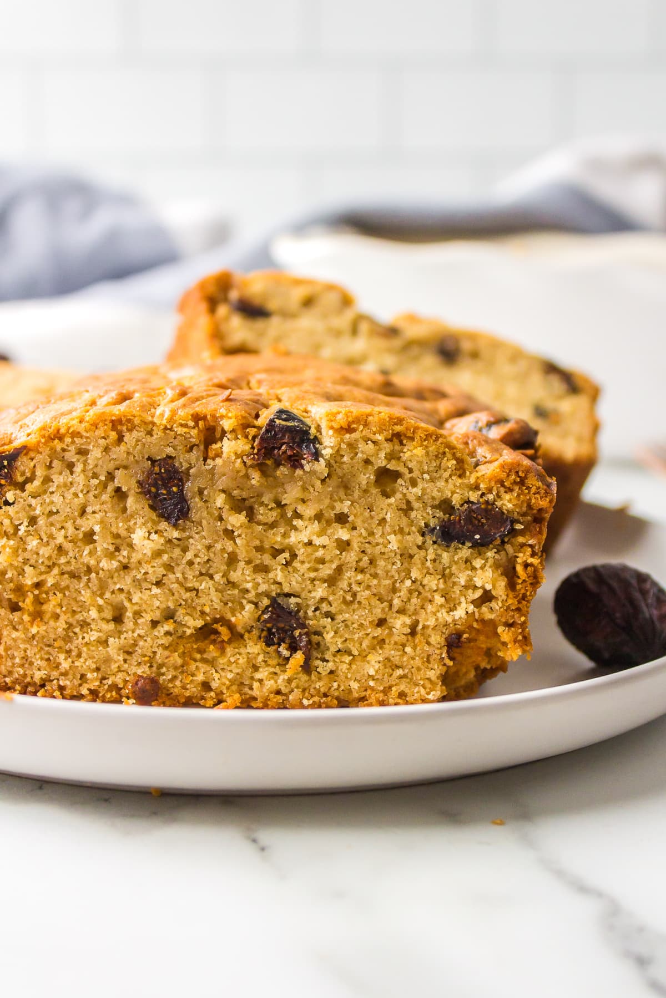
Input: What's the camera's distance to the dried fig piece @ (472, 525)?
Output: ~286 millimetres
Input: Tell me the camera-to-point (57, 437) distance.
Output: ~284 millimetres
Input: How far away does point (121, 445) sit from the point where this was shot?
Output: ~284 millimetres
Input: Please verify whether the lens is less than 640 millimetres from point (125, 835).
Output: yes
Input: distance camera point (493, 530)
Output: ~286 millimetres
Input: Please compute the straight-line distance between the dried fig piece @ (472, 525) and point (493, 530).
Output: ~4 millimetres
